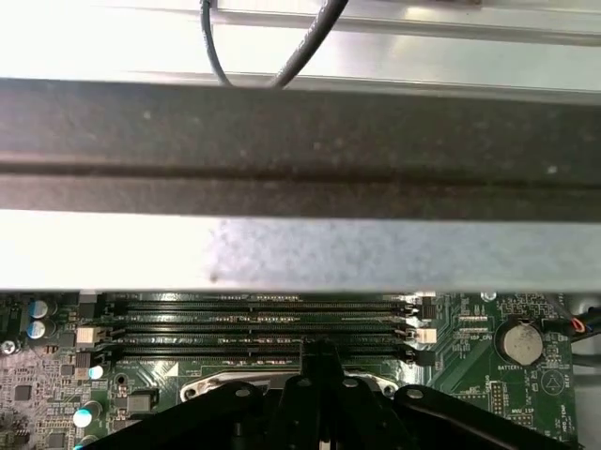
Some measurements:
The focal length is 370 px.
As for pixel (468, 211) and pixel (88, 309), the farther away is pixel (88, 309).
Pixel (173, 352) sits 6.9 in from the camera.
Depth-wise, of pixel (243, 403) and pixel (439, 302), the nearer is pixel (243, 403).
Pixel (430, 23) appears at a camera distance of 7.9 in.
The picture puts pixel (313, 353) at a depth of 5.6 in.
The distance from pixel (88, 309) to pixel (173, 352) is 1.7 in.
